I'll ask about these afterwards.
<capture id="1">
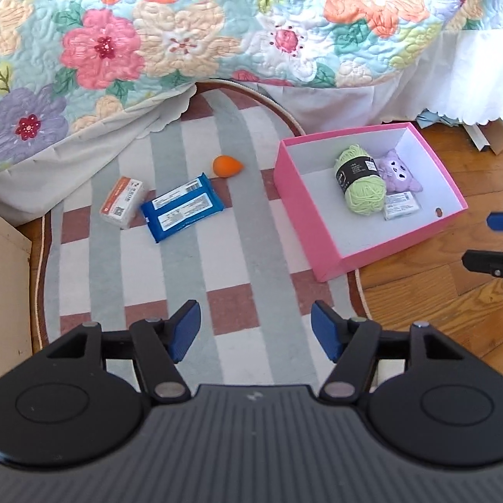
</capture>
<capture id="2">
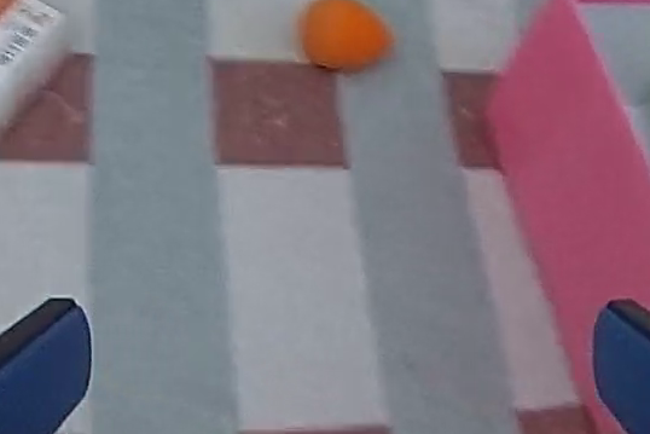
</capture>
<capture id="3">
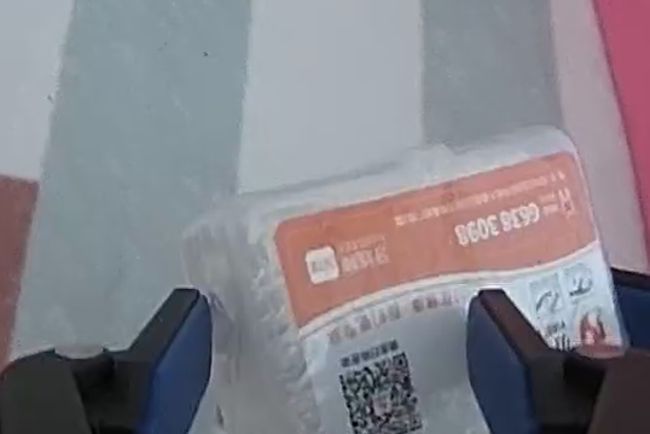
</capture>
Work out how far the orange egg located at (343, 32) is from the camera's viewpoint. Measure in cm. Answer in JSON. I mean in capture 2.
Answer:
{"answer_cm": 47.8}
